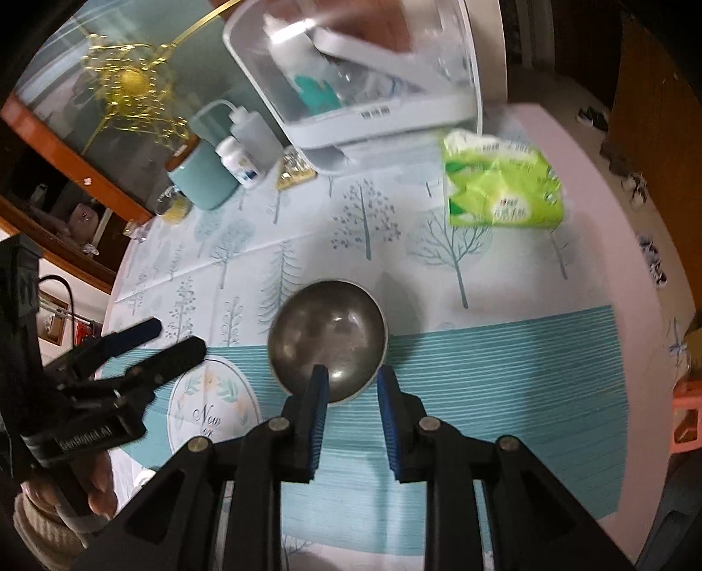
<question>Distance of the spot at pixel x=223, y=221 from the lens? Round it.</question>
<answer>The estimated depth of the spot at pixel x=223, y=221 from the camera is 0.43 metres.</answer>
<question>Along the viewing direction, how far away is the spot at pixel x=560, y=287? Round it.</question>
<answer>Seen from the camera, the spot at pixel x=560, y=287 lies at a depth of 0.21 metres.</answer>
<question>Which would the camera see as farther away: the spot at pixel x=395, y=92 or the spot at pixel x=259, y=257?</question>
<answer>From the camera's viewpoint, the farther of the spot at pixel x=395, y=92 and the spot at pixel x=259, y=257 is the spot at pixel x=259, y=257.</answer>
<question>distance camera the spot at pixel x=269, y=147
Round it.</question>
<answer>The estimated depth of the spot at pixel x=269, y=147 from the camera is 0.42 metres.</answer>
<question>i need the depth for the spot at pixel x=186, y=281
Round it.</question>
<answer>Judging by eye, the spot at pixel x=186, y=281 is 0.41 metres from the camera.</answer>
